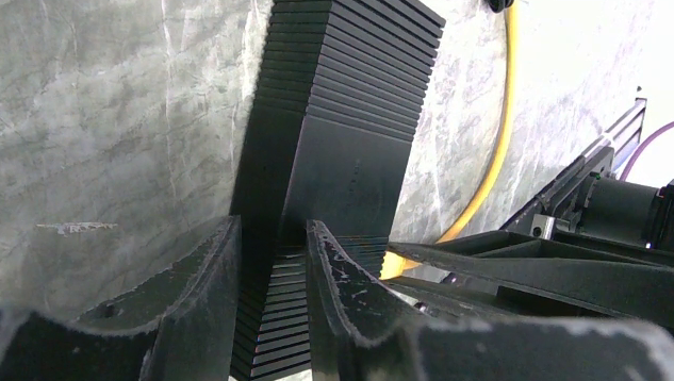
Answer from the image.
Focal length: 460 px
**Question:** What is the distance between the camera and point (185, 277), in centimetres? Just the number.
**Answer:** 9.1

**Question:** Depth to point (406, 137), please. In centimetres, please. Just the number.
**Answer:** 18.1

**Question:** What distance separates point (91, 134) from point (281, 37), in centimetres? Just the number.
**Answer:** 6.6

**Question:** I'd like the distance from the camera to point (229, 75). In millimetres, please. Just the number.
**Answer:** 145

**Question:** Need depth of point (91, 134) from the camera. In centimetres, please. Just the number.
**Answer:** 11.6

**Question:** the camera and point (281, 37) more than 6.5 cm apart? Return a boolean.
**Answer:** True

